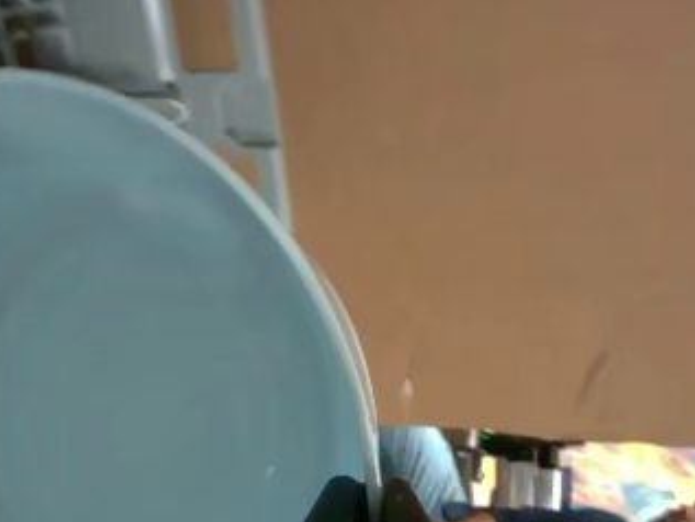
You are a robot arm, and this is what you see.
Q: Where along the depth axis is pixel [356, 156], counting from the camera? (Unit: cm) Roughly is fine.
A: It's about 39 cm away.
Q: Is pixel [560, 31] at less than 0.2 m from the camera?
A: no
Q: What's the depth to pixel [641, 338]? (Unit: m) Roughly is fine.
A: Looks like 0.42 m.
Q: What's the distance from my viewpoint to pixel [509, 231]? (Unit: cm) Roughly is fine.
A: Approximately 40 cm.
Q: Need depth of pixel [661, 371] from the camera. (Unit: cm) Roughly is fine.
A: The camera is 43 cm from pixel [661, 371].
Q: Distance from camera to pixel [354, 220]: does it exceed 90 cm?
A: no
